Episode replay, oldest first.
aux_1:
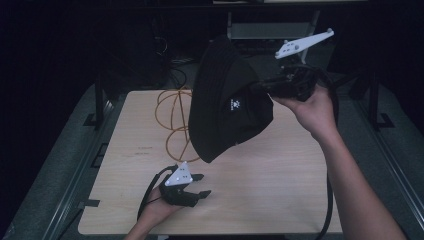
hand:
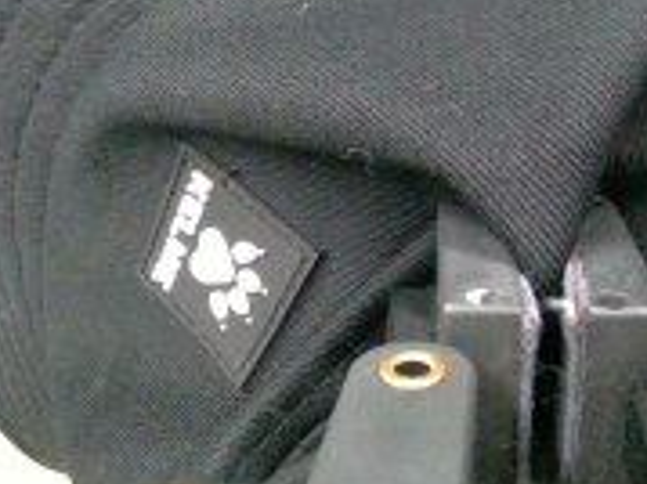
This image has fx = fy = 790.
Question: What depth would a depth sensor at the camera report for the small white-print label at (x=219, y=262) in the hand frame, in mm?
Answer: 122

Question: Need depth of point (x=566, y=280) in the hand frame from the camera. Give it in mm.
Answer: 86

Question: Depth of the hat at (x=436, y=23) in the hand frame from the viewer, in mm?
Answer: 99

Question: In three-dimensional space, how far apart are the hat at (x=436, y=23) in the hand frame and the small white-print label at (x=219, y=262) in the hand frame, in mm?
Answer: 49

